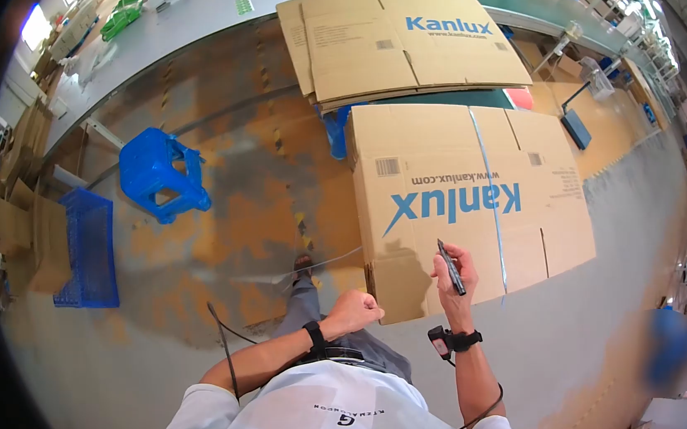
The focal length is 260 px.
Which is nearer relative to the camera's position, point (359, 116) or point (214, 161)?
point (359, 116)

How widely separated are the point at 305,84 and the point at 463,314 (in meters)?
0.685

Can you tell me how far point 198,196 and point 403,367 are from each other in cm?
131.5

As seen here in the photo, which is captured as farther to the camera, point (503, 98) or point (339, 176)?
point (339, 176)

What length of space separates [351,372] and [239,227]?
4.008ft

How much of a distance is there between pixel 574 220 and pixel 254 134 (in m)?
1.725

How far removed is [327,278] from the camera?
4.450ft

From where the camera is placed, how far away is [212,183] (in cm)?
146.9

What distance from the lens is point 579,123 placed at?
1.757 m

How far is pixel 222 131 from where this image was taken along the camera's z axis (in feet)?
5.090

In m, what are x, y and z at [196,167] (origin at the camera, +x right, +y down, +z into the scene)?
(-0.864, -0.260, 1.291)

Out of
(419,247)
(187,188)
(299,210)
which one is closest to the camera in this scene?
(419,247)

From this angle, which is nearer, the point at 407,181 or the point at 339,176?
the point at 407,181

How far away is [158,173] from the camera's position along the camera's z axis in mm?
979

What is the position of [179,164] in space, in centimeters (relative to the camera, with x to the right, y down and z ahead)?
(-107.6, -31.0, 138.7)

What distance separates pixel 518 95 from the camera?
1.166 m

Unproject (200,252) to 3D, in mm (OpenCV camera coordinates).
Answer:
(-838, 221, 1313)

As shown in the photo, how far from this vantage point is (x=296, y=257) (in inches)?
53.71

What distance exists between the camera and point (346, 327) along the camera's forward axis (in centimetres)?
42.7

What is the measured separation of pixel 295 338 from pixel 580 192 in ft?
3.064

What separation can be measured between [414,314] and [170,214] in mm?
1378

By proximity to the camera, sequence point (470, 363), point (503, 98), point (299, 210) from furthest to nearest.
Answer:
1. point (299, 210)
2. point (503, 98)
3. point (470, 363)

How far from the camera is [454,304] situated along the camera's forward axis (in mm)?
390
